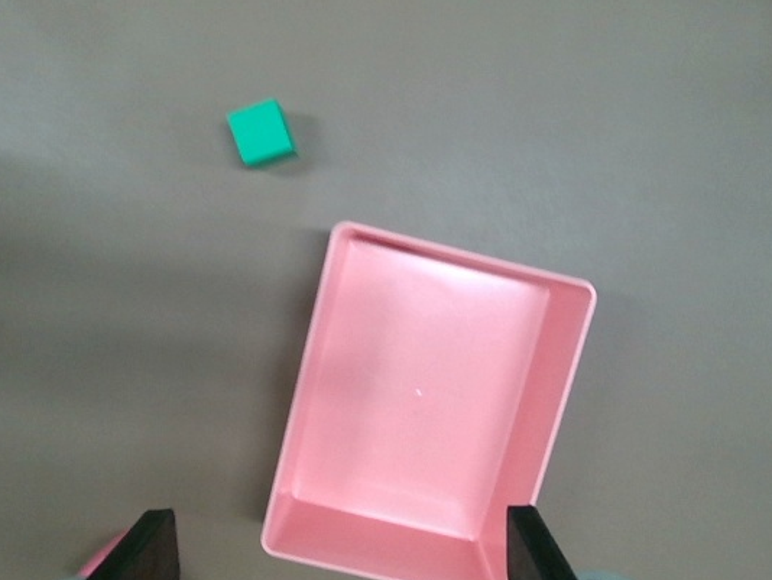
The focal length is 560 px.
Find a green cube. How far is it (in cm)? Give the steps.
Position in the image: (258, 125)
Endpoints: (251, 106), (270, 161)
Apparent size = √((270 − 251)² + (161 − 106)²) = 58 px
Physical size ≈ 5.3 cm
Depth = focal length × physical size ÷ apparent size = 560 × 5.3 ÷ 58 = 51.2 cm
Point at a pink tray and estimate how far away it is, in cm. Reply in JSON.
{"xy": [441, 356], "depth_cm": 60.1}
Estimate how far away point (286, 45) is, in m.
0.56
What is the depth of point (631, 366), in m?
0.60
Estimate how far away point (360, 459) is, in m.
0.62
